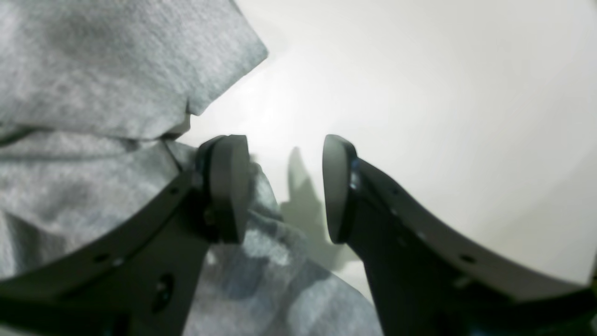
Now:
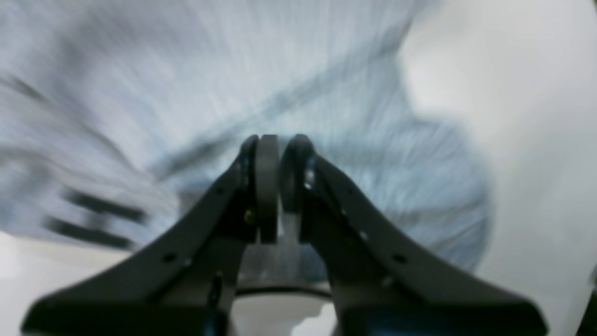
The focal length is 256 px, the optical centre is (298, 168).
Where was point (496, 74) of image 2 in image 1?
[493, 185]
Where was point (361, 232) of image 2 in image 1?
on the gripper
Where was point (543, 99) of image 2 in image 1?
[535, 201]
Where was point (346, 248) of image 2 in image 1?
on the gripper
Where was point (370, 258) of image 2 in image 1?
on the gripper
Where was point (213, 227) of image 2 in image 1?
on the gripper
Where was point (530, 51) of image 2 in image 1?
[527, 161]
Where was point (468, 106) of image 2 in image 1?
[467, 214]
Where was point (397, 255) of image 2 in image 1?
on the gripper
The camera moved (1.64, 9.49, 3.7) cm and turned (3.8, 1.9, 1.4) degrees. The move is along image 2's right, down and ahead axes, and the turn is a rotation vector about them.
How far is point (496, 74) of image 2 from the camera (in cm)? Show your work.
In image 1: (493, 185)
Lens distortion: small
With the camera's turn undone = (493, 185) rotated by (-3.8, -1.9, -1.4) degrees = (482, 197)
Disparity in y = 197 − 74 = 123 px
Pixels from centre = 197 − 168 = 29 px
Depth = (focal length × move down − pixels from centre × move ahead) ÷ disparity = (256 × 9.49 − 29 × 3.7) ÷ 123 = (2429.44 − 107.3) ÷ 123 = 2322.14 ÷ 123 = 18.9 cm
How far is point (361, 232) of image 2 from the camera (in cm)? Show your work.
In image 1: it moves with the camera, so can't triangulate
Depth by eye ≈ 6.4 cm
